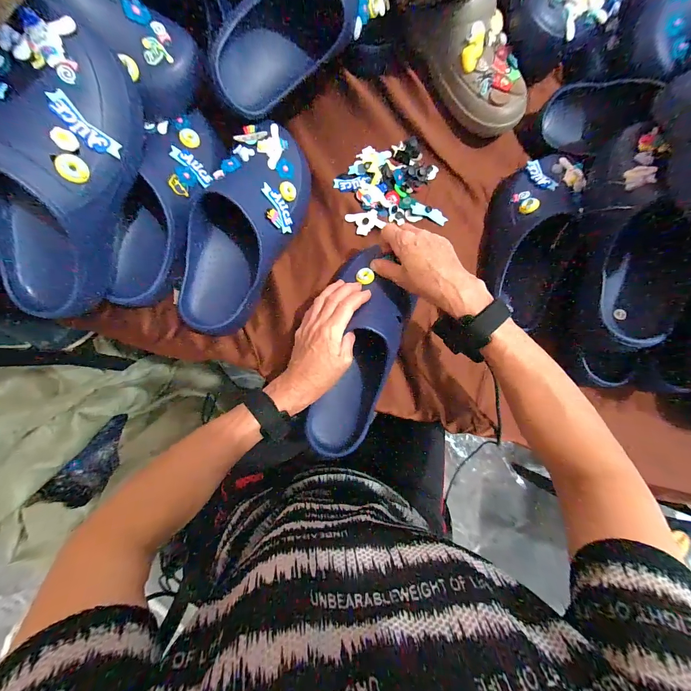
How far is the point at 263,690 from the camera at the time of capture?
0.518ft

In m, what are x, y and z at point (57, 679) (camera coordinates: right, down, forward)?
(-0.157, 0.182, 0.162)

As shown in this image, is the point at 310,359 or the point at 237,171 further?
the point at 237,171

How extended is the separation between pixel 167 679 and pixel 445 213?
1.878 feet

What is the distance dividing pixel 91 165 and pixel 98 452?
0.803 meters

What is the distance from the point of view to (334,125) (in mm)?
477

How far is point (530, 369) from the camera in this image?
0.931 feet

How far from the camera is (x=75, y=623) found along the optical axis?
18.5 cm

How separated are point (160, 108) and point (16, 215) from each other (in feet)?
0.704

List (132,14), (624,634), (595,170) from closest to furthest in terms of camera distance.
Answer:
(624,634) < (132,14) < (595,170)

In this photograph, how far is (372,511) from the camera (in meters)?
0.322

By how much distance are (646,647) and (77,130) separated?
593 mm

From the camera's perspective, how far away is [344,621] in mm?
195

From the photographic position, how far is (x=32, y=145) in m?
0.273

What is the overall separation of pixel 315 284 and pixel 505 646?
413 mm

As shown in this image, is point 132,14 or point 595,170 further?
point 595,170

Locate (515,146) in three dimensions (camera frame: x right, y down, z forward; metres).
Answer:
(0.283, -0.331, 0.496)

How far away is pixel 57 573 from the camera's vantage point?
0.712 feet

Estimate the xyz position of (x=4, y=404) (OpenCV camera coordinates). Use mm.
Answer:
(-879, 153, 767)

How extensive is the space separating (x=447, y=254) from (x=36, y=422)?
102.5 centimetres

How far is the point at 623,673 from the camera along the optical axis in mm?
173

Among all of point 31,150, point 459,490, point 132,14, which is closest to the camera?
point 31,150

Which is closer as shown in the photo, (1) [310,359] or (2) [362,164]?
(1) [310,359]
